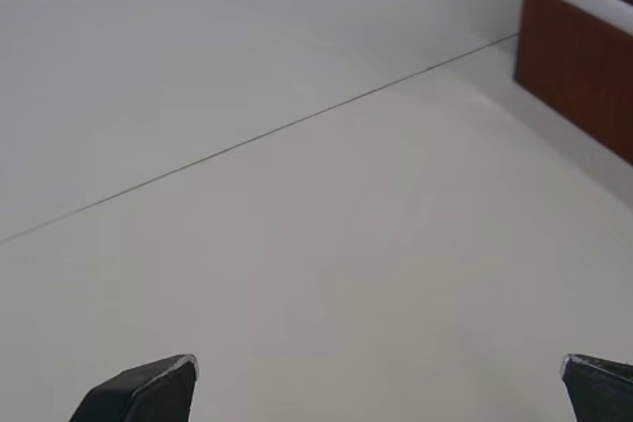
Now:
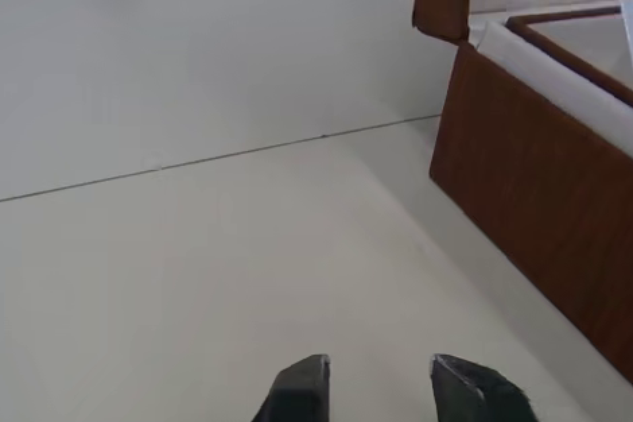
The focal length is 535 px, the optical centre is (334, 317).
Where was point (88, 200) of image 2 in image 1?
[293, 134]
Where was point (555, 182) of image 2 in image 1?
[595, 64]
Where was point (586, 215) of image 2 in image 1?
[616, 80]
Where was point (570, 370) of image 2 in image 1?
[617, 181]
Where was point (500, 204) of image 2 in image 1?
[563, 87]
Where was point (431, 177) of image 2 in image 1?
[514, 80]
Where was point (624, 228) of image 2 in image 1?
out of view
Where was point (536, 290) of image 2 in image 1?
[593, 140]
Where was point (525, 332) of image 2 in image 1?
[587, 165]
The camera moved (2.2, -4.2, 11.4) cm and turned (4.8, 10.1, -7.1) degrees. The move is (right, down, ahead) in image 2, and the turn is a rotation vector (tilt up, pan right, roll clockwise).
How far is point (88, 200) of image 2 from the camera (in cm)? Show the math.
Match in image 1: (293, 134)
Lens distortion: small
With the camera's turn undone = (293, 134) rotated by (-4.8, -10.1, 7.1) degrees = (219, 169)
Parallax in x = 219 - 88 = 131 px
Pixels from centre = 219 - 334 = -115 px
Depth = (focal length × move right - pixels from centre × move ahead) / parallax = (535 × 2.2 - (-115) × 11.4) / 131 = (1177 - (-1311)) / 131 = 2488 / 131 = 19.0 cm
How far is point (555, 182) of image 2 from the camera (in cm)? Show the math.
Match in image 1: (595, 64)
Lens distortion: small
With the camera's turn undone = (595, 64) rotated by (-4.8, -10.1, 7.1) degrees = (504, 157)
Parallax in x = 504 - 555 = -51 px
Pixels from centre = 504 - 334 = 170 px
Depth = (focal length × move right - pixels from centre × move ahead) / parallax = (535 × 2.2 - 170 × 11.4) / (-51) = (1177 - 1938) / (-51) = -761 / (-51) = 14.9 cm
